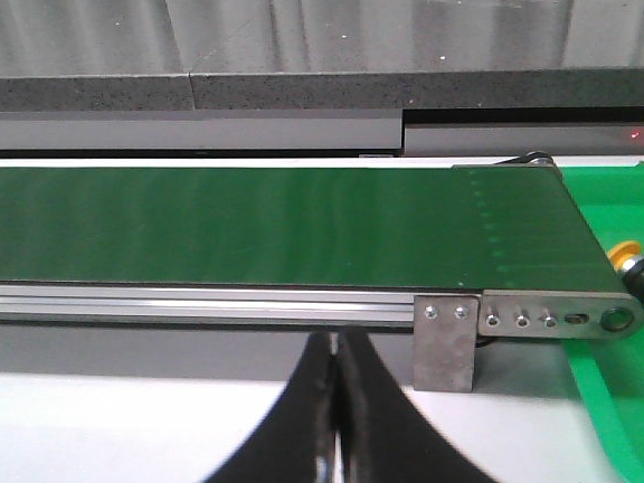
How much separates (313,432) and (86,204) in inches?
13.92

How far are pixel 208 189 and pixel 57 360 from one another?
14.8cm

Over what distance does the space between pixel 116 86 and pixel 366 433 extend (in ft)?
1.900

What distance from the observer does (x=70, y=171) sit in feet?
1.421

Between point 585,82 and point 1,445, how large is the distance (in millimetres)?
546

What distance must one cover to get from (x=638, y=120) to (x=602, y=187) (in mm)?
141

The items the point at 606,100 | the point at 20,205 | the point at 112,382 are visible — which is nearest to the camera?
the point at 112,382

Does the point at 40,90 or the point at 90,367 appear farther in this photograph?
the point at 40,90

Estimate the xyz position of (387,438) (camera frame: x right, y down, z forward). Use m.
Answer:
(0.009, 0.026, 0.074)

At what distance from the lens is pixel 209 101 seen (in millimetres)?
576

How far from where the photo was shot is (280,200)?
0.379 metres

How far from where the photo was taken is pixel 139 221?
36.2 cm

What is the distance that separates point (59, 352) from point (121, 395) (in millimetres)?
64

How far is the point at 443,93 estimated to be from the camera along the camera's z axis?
21.48 inches

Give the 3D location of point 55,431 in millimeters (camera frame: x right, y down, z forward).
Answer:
(-146, 104, 312)

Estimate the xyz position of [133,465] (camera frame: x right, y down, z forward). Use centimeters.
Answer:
(-9.6, 11.5, 29.1)

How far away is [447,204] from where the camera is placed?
1.195ft

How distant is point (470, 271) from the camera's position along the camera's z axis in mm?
300

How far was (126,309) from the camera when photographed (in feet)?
1.027

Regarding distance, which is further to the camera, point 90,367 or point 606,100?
point 606,100

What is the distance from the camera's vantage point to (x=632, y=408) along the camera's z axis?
0.990 ft

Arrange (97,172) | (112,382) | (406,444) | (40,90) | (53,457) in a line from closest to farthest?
(406,444) < (53,457) < (112,382) < (97,172) < (40,90)

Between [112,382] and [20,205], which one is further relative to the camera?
[20,205]
